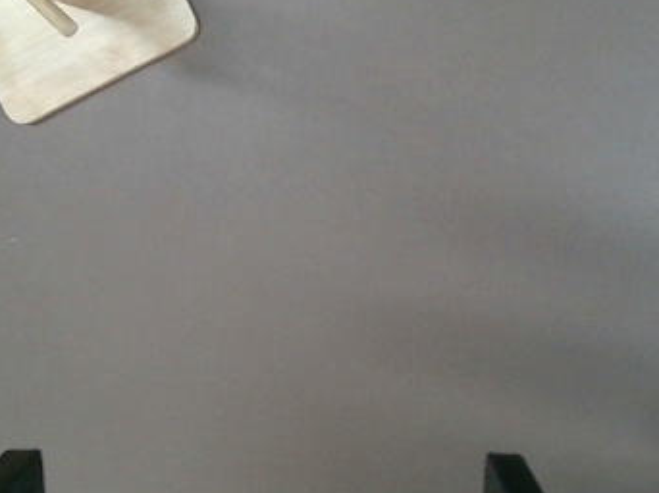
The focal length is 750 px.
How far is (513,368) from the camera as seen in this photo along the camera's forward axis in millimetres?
581

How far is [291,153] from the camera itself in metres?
0.56

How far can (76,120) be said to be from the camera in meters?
0.56

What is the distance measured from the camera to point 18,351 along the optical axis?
1.930ft

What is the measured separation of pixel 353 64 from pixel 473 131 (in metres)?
0.10

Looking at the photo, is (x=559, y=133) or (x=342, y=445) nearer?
(x=559, y=133)

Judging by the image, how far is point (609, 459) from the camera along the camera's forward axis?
0.59 metres

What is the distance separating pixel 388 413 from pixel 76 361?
24.9 centimetres

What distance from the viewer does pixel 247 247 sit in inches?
22.48

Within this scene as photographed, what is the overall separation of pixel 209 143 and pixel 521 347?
0.28 metres

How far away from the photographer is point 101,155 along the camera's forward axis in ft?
1.84

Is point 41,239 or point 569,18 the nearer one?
point 569,18

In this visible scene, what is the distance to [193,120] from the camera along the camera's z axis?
0.56m

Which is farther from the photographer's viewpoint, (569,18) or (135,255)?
(135,255)

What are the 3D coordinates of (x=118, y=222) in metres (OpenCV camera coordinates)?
(-0.162, -0.019, 0.570)

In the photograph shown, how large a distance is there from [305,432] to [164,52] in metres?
0.31

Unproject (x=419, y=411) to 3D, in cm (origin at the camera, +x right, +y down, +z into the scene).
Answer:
(6.9, 12.7, 58.8)

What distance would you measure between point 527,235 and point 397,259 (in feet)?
0.32

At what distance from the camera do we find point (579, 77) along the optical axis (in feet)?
1.79

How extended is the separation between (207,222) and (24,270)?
0.15 meters

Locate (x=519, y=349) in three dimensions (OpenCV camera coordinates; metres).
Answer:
(0.145, 0.078, 0.578)
